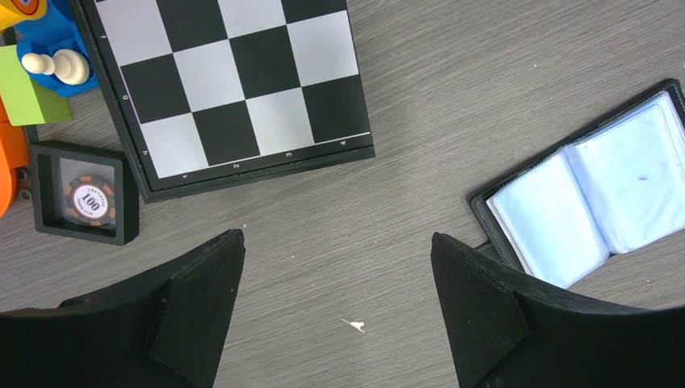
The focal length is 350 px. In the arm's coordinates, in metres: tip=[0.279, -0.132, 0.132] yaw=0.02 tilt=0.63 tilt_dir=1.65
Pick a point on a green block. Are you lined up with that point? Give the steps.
Green block: at (34, 105)
Where the gripper would land if lowered straight down: (344, 181)
Offset right in the picture ≈ -0.210 m
Offset up in the picture ≈ 0.057 m
Picture right, in the arm's axes = (cos(yaw), sin(yaw)) = (cos(0.02), sin(0.02)) = (1.000, 0.020)
Picture up, in the arm's axes = (-sin(yaw), cos(yaw)) = (-0.020, 1.000)
Move = offset right * picture right + offset up * picture up = -0.210 * (1.000, 0.020) + 0.057 * (-0.020, 1.000) = (-0.211, 0.053) m
New position = tip + move = (0.279, -0.132) + (-0.211, 0.053) = (0.068, -0.079) m
Length of the move = sqrt((-0.211)^2 + 0.053^2) = 0.218 m
Lined up (within 0.02 m)? 0.218 >= 0.02, so no
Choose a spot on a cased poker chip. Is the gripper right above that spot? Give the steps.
Cased poker chip: at (89, 191)
Where the gripper would land if lowered straight down: (344, 181)
Offset right in the picture ≈ -0.196 m
Offset up in the picture ≈ -0.007 m
Picture right, in the arm's axes = (cos(yaw), sin(yaw)) = (cos(0.02), sin(0.02)) = (1.000, 0.020)
Picture up, in the arm's axes = (-sin(yaw), cos(yaw)) = (-0.020, 1.000)
Move = offset right * picture right + offset up * picture up = -0.196 * (1.000, 0.020) + (-0.007) * (-0.020, 1.000) = (-0.196, -0.011) m
New position = tip + move = (0.279, -0.132) + (-0.196, -0.011) = (0.083, -0.143) m
Length of the move = sqrt((-0.196)^2 + (-0.011)^2) = 0.196 m
Lined up (within 0.02 m)? 0.196 >= 0.02, so no
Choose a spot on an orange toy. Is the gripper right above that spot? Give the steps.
Orange toy: at (13, 137)
Where the gripper would land if lowered straight down: (344, 181)
Offset right in the picture ≈ -0.236 m
Offset up in the picture ≈ 0.035 m
Picture right, in the arm's axes = (cos(yaw), sin(yaw)) = (cos(0.02), sin(0.02)) = (1.000, 0.020)
Picture up, in the arm's axes = (-sin(yaw), cos(yaw)) = (-0.020, 1.000)
Move = offset right * picture right + offset up * picture up = -0.236 * (1.000, 0.020) + 0.035 * (-0.020, 1.000) = (-0.237, 0.030) m
New position = tip + move = (0.279, -0.132) + (-0.237, 0.030) = (0.042, -0.102) m
Length of the move = sqrt((-0.237)^2 + 0.030^2) = 0.239 m
Lined up (within 0.02 m)? 0.239 >= 0.02, so no
